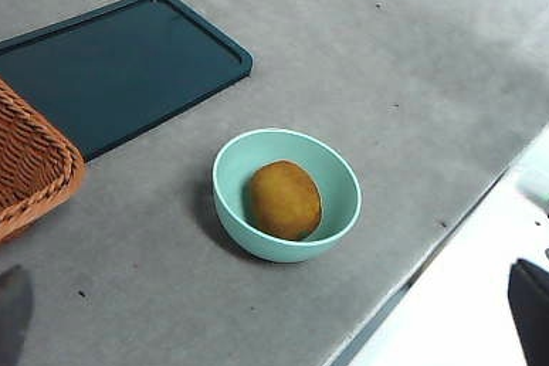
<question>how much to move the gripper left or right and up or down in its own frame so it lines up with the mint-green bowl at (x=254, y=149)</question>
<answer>1.7 cm left, 13.9 cm down</answer>
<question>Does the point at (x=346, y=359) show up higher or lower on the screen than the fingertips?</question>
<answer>Lower</answer>
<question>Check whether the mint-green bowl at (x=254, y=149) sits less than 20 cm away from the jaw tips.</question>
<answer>Nope</answer>
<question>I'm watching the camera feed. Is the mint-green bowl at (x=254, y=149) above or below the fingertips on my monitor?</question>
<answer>Above</answer>
